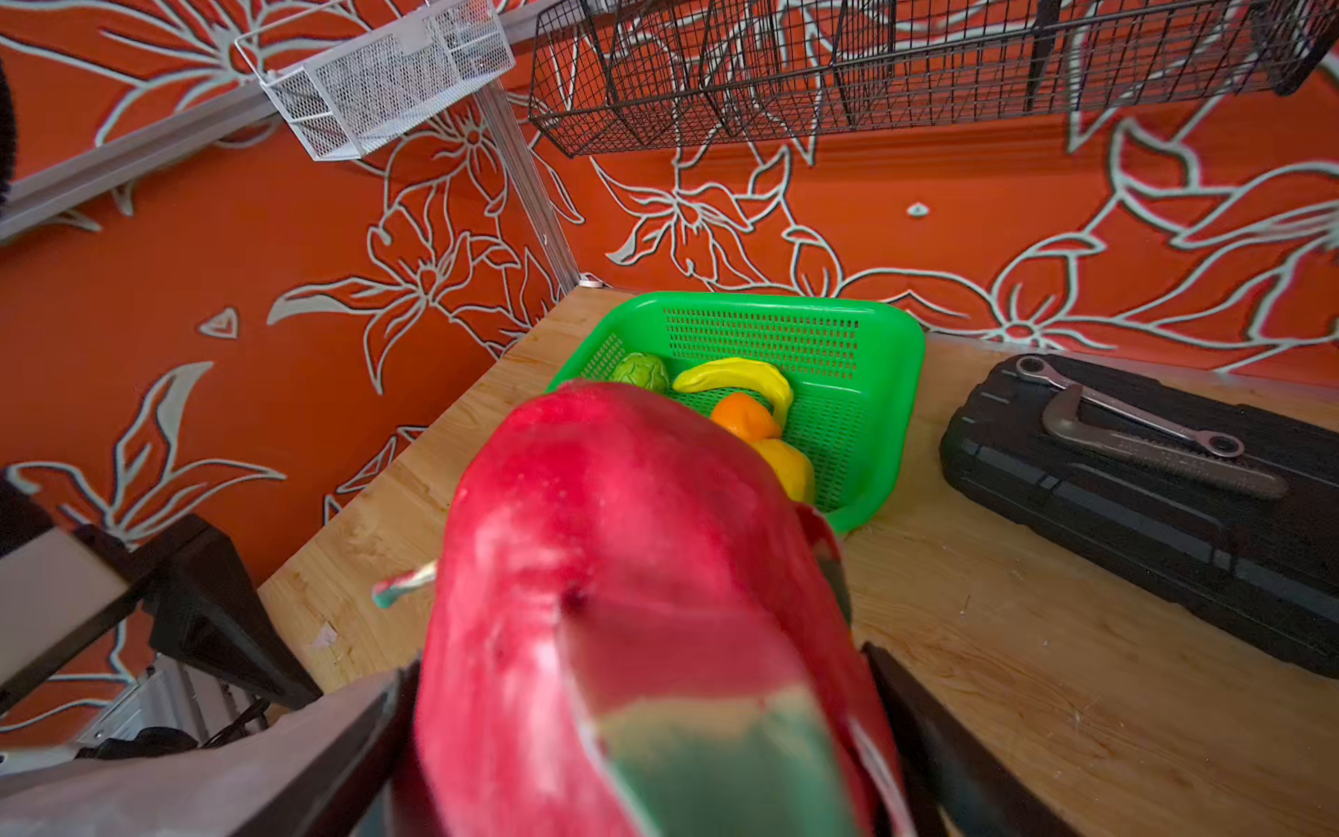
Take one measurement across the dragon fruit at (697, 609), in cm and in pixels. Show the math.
Physical span ≈ 6.5 cm
Edge pixels: (434, 609), (840, 609)
Span in the image = 840 - 434 = 406 px
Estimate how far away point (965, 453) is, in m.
0.39
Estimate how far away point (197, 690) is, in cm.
53.0
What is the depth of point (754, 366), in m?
0.56
